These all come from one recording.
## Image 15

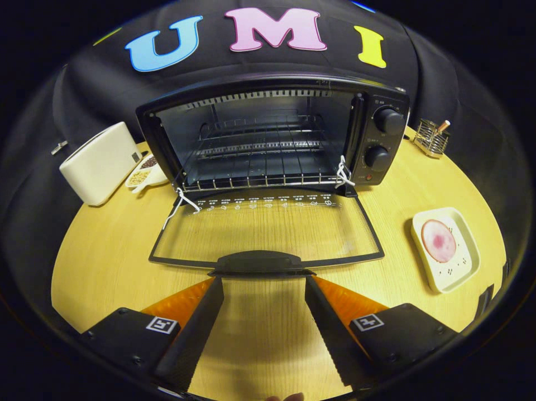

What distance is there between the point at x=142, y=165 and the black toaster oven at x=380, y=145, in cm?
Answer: About 49.0 centimeters apart.
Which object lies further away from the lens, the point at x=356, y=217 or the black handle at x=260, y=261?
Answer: The more distant is the point at x=356, y=217.
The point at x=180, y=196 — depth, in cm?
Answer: Its depth is about 24.0 centimeters.
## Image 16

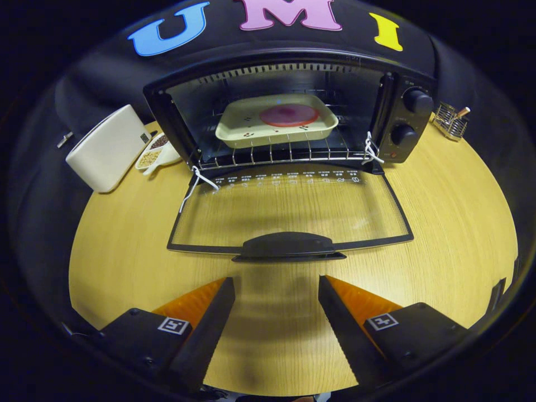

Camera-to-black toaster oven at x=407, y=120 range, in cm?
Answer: Its depth is about 15.8 centimeters.
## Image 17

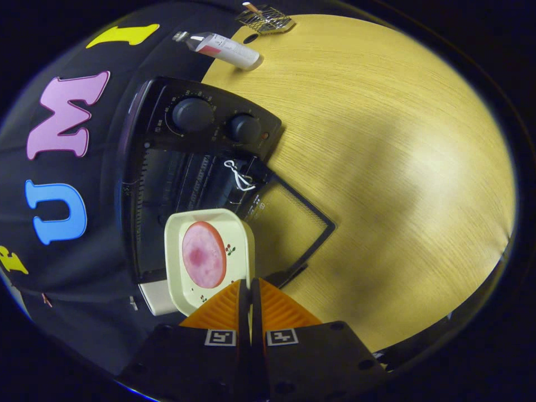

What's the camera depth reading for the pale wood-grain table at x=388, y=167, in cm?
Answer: The pale wood-grain table at x=388, y=167 sits about 16.4 centimeters away.
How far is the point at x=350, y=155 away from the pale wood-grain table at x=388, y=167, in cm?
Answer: About 4.9 centimeters, straight-line.
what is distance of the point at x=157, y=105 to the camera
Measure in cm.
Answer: I'd estimate 11.1 centimeters.
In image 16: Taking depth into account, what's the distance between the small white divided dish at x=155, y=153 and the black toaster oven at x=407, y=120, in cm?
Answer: Close to 44.7 centimeters.
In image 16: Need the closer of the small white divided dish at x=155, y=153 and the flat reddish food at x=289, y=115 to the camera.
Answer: The nearer one is the flat reddish food.
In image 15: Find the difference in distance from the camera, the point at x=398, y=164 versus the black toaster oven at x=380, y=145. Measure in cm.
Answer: 13.0 centimeters more distance.
